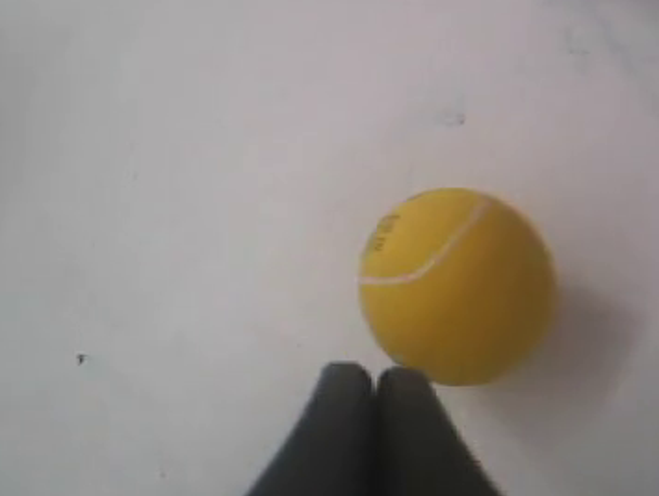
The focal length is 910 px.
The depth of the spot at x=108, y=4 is 15.5 inches.
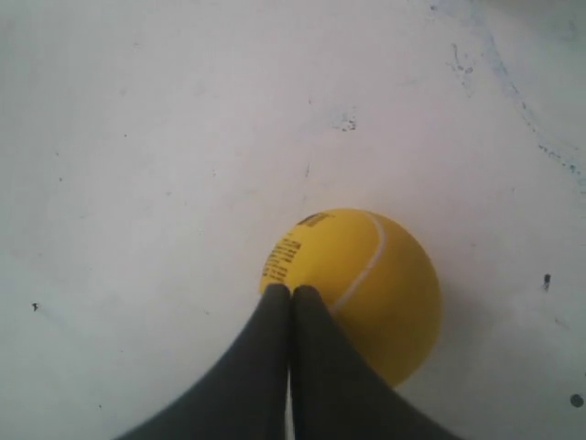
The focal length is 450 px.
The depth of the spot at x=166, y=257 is 7.9 inches.
